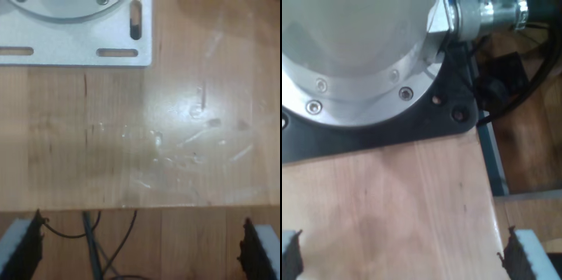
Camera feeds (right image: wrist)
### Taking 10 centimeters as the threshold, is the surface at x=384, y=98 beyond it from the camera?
yes

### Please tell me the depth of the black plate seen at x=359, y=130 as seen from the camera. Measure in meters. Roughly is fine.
Roughly 0.22 meters from the viewpoint.

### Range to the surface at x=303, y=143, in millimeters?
Depth: 213 millimeters.

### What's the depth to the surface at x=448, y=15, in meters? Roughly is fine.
It's 0.19 meters away.

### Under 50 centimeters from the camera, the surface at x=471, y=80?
yes

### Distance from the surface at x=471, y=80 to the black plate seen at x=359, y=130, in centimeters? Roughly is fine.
8 centimeters or so.

